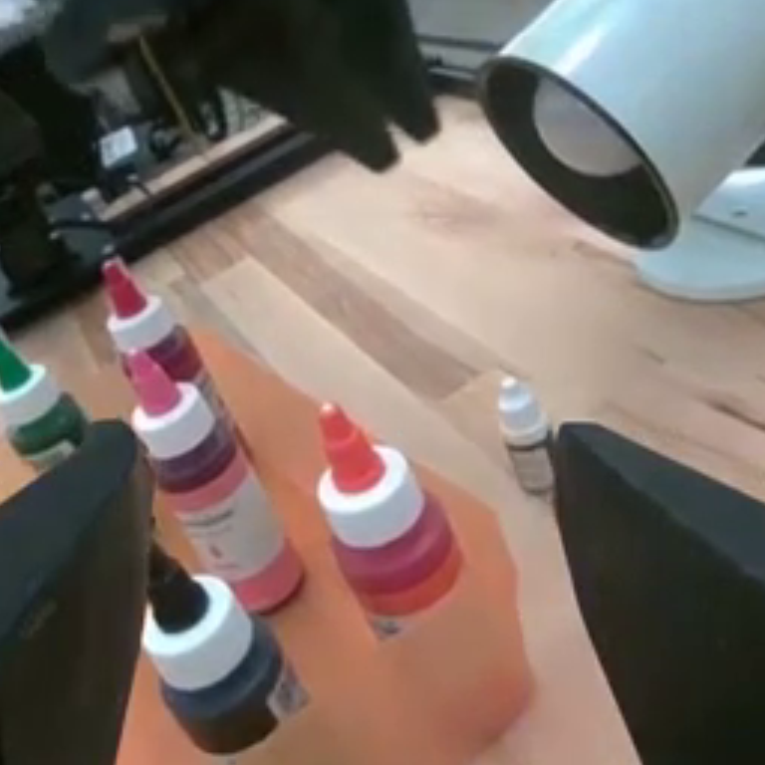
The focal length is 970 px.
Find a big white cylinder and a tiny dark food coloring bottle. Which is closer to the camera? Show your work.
Big white cylinder: at (635, 91), depth: about 35.7 cm
Tiny dark food coloring bottle: at (231, 685), depth: about 24.9 cm
Compare the depths: 24.9 < 35.7
Closer to the camera: tiny dark food coloring bottle
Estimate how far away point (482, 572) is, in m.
0.28
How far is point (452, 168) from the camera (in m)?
0.68
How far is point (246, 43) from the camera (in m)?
0.32
